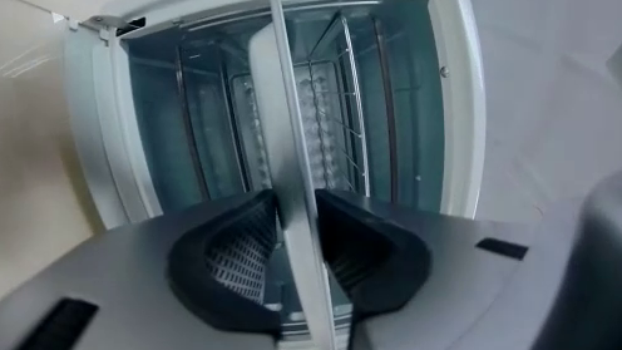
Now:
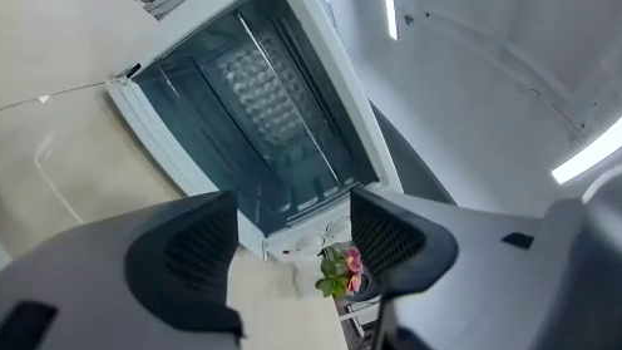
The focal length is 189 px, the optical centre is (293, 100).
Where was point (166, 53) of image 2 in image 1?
[198, 24]
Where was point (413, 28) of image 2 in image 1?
hidden
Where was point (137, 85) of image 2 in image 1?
[125, 55]
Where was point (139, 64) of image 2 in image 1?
[145, 20]
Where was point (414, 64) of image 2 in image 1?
hidden
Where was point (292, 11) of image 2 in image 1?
[438, 51]
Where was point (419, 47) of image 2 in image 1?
hidden
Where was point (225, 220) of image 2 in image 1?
on the gripper
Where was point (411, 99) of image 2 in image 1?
hidden
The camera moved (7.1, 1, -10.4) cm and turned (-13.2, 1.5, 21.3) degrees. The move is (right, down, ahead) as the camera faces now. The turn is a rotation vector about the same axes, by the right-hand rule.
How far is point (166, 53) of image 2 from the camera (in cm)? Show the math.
Match in image 1: (198, 24)
Lens distortion: too large to triangulate
Depth ~ 20.4 cm
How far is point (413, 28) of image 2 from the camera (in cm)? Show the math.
Match in image 1: hidden, so can't triangulate
Depth ~ 331.9 cm
